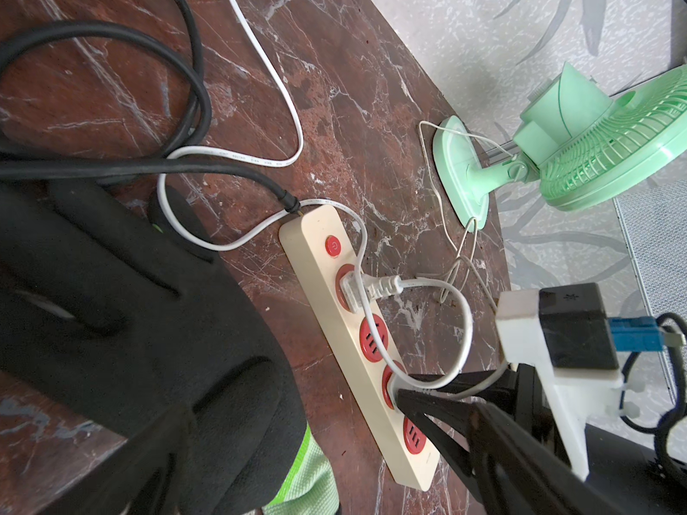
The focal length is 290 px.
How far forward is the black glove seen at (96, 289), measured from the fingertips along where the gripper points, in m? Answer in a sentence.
The forward offset of the black glove seen at (96, 289) from the gripper's fingertips along the gripper's axis is 0.048 m.
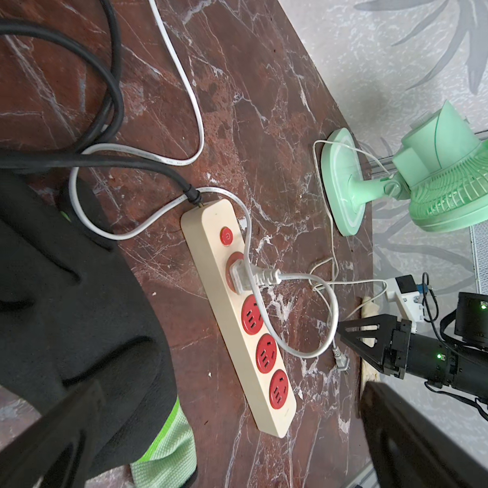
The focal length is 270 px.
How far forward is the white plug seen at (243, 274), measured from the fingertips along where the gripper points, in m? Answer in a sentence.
The forward offset of the white plug seen at (243, 274) from the gripper's fingertips along the gripper's axis is 0.141 m.
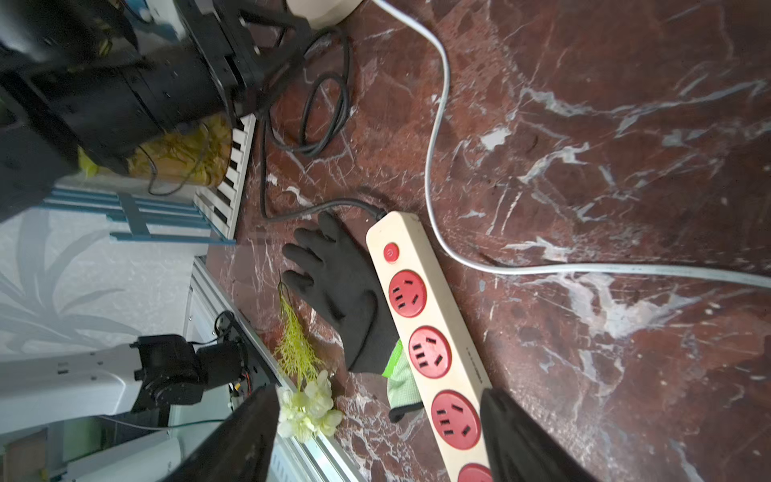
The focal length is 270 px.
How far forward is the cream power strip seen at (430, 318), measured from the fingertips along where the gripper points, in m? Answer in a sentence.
The forward offset of the cream power strip seen at (430, 318) from the gripper's fingertips along the gripper's axis is 0.101 m.
